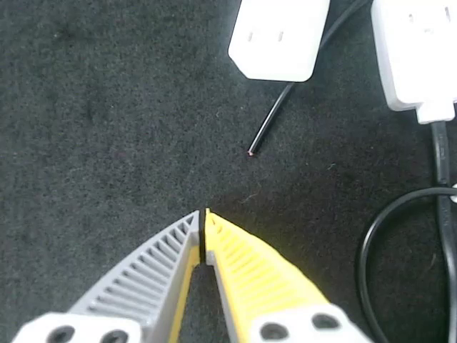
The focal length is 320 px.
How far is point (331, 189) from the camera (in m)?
0.134
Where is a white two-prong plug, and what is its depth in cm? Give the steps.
Pixel: (276, 36)
Opposite edges: (232, 37), (319, 41)
Apparent span = √((319 − 232)² + (41 − 37)²) = 87 px
True span ≈ 3.3 cm
Depth = focal length × true span ÷ apparent span = 320 × 3.3 ÷ 87 = 12.1 cm
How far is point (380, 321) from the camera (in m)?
0.130
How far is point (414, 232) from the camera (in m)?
0.132
